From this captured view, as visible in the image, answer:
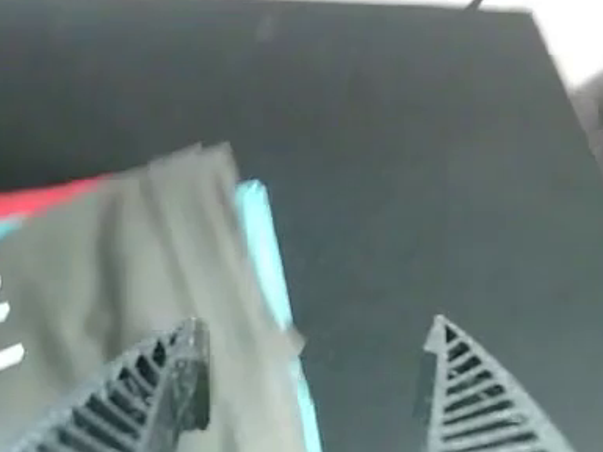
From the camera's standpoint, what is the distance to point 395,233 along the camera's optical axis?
363mm

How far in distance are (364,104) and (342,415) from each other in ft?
0.558

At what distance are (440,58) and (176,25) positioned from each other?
0.520ft

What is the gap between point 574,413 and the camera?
0.357m

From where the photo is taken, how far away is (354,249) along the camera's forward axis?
13.80 inches

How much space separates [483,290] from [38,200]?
0.728 ft

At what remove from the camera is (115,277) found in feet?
0.964

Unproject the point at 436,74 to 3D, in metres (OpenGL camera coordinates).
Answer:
(0.079, 0.089, -0.418)

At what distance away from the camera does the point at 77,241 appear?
297 mm

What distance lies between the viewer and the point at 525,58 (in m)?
0.449

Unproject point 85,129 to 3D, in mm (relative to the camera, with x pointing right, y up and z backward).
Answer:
(-101, 45, -326)

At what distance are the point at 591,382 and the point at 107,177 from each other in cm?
26.2

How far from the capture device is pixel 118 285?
0.293 meters

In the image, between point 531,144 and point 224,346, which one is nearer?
point 224,346

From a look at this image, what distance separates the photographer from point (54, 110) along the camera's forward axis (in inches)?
12.76

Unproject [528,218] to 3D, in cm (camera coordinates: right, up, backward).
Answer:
(12.6, 0.4, -39.8)

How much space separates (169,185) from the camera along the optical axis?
0.322 m

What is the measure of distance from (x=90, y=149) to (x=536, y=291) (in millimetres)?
239

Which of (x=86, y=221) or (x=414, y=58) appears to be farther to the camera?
(x=414, y=58)

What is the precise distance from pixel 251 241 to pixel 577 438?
0.188 meters
